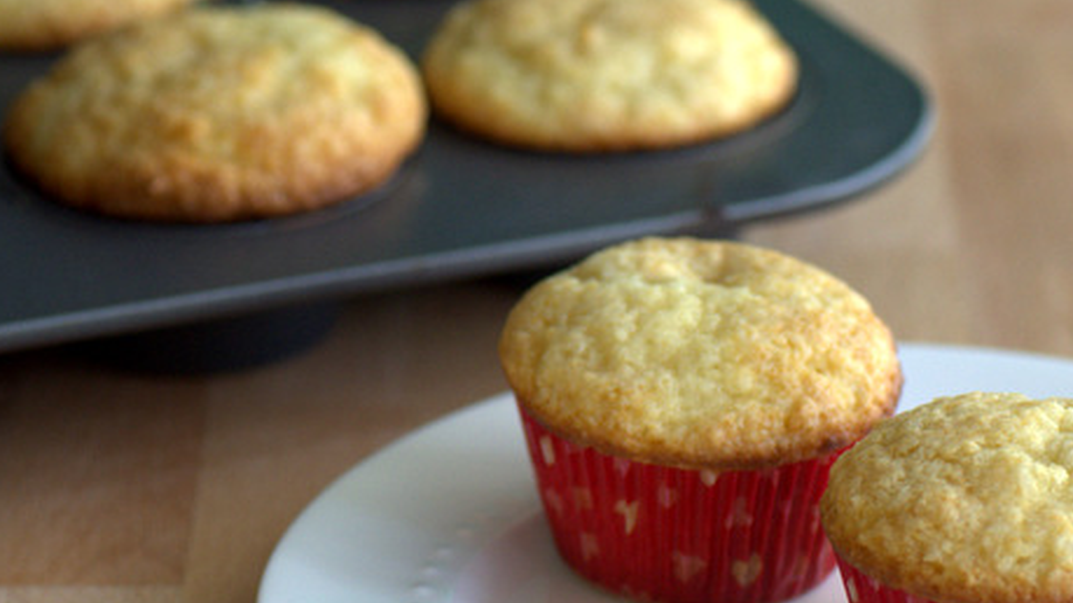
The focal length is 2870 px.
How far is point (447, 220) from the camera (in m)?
0.605
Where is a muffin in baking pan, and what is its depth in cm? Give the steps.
Position in the image: (218, 115)
Endpoints: (3, 134), (424, 101)
Span in pixels = sqrt((424 - 3)^2 + (134 - 101)^2) = 422 px
Actual span: about 9.0 cm
Distance = focal length * actual span / span in pixels = 2870 * 9.0 / 422 = 61.2 cm
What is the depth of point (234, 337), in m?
0.620
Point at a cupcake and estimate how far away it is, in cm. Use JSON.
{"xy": [1027, 576], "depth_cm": 45.6}
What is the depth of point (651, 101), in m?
0.638
